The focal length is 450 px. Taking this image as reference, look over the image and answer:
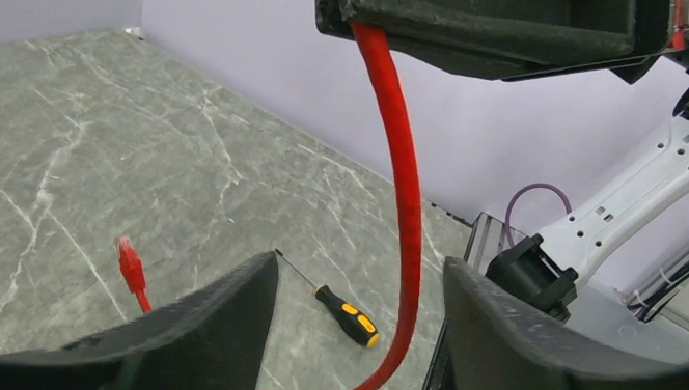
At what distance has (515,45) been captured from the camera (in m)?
0.10

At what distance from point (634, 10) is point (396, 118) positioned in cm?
7.0

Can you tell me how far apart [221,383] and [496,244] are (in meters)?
0.66

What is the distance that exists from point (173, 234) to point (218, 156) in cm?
16.5

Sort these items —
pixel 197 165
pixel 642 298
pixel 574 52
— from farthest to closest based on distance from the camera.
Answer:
1. pixel 642 298
2. pixel 197 165
3. pixel 574 52

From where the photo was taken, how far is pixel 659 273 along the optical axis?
650 mm

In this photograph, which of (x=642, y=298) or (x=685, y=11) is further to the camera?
(x=642, y=298)

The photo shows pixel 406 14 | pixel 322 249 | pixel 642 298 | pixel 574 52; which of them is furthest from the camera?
pixel 642 298

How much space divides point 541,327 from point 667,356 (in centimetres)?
73.5

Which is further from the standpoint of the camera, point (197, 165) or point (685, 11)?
point (197, 165)

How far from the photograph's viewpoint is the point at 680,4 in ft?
0.36

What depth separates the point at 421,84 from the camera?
2.268 ft

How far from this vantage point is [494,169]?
2.319ft

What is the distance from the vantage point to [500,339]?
0.08 meters

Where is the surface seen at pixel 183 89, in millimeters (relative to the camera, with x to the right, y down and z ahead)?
(-252, -165, 728)

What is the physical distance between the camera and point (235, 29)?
785mm

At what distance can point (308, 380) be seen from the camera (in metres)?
0.41

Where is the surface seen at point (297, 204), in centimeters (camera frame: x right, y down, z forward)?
(-6.2, 1.4, 60.6)

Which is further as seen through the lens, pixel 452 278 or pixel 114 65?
pixel 114 65

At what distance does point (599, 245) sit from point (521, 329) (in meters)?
0.39

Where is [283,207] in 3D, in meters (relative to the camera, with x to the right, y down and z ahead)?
(-0.078, 0.017, 0.591)

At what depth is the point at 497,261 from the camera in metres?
0.45

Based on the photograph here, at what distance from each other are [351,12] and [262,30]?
2.411 feet
